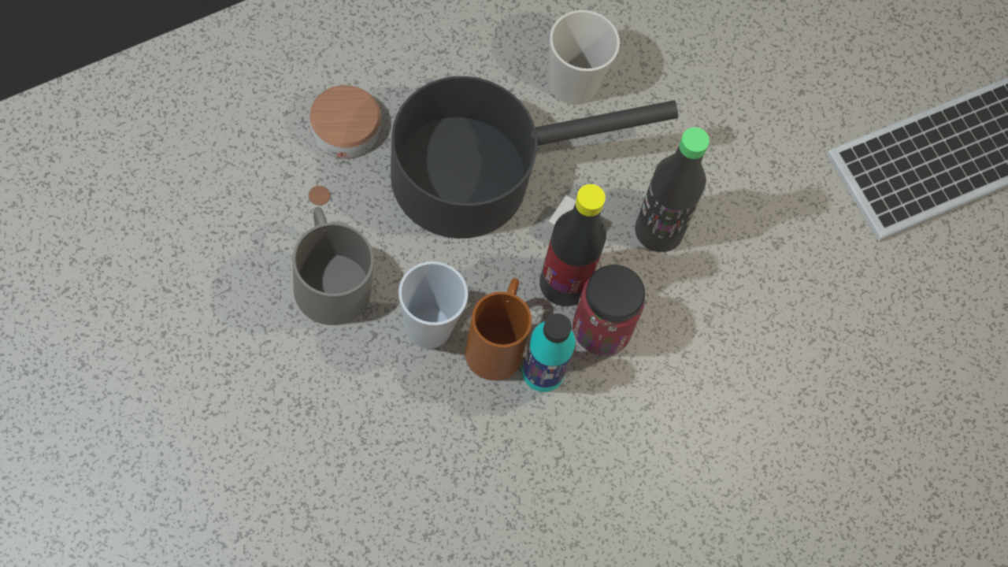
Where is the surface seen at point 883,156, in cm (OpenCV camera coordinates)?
(46.7, -15.7, 227.3)

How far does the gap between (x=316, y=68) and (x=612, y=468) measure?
0.62m

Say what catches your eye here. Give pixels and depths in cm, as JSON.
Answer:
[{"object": "can", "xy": [345, 121], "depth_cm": 220.1}, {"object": "mug", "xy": [501, 328], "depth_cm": 214.5}]

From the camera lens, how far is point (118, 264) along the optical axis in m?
2.14

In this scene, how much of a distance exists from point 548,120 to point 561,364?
1.190 feet

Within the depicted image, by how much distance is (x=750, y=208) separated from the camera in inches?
88.42

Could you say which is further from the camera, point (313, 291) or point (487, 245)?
point (487, 245)

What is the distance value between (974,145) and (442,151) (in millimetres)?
661

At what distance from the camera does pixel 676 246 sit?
221.1cm

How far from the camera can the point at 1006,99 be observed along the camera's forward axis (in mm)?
2323

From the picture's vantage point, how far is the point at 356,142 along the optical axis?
2193mm

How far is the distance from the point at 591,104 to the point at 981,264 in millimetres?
514

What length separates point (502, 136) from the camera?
2248 mm

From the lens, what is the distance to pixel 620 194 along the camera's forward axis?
223.7cm

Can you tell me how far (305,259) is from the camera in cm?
214.1

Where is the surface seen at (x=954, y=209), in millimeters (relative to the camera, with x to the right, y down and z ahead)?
(552, -91, 2267)
